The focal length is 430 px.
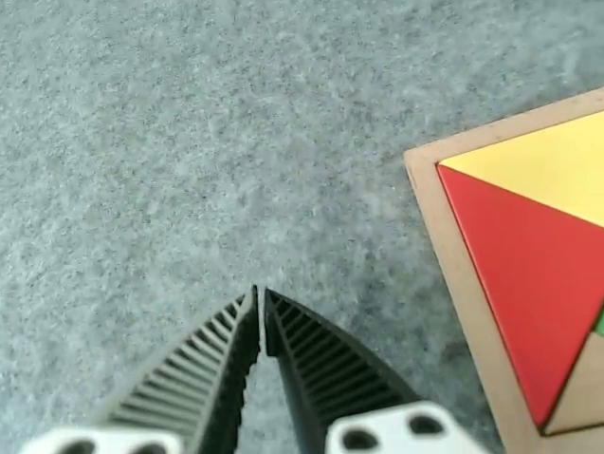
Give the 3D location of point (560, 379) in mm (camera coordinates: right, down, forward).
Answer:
(76, 45, 126)

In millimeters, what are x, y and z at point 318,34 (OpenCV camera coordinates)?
(7, -89, 200)

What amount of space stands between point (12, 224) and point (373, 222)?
176mm

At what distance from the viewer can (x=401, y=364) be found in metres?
0.141

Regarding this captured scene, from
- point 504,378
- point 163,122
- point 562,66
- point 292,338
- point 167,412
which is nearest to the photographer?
point 167,412

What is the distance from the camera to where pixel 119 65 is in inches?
9.06

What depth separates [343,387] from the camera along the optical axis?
8.6 centimetres

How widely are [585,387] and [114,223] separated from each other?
18.7 centimetres

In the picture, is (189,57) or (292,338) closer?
(292,338)

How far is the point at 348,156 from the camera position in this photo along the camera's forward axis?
0.173m

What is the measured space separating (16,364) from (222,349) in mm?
138

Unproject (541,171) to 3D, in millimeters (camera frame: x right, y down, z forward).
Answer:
(82, -19, 146)

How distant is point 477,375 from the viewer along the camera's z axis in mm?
134

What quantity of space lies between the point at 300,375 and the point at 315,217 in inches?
3.33

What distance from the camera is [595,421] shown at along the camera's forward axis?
120mm

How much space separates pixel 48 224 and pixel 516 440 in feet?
0.687

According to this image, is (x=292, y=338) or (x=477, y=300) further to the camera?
(x=477, y=300)

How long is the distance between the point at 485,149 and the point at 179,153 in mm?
130

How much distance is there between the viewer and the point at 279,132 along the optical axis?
0.610 ft

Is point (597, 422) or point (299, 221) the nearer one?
point (597, 422)

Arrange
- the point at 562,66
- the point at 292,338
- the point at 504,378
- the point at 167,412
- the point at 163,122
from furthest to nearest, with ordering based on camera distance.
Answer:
the point at 163,122 > the point at 562,66 > the point at 504,378 > the point at 292,338 > the point at 167,412

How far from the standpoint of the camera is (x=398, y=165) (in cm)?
16.5

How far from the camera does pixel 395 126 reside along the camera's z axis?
0.171 m
